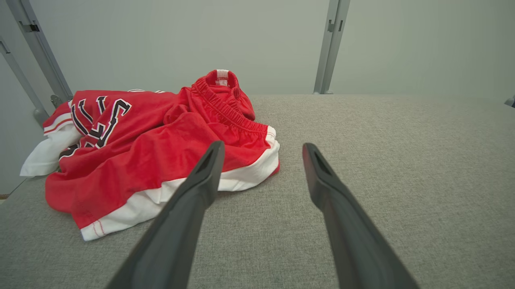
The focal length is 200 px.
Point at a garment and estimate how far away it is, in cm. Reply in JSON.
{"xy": [127, 183], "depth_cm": 18.2}
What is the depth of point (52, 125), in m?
0.29
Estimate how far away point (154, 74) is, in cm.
70.7
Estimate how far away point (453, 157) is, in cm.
27.2
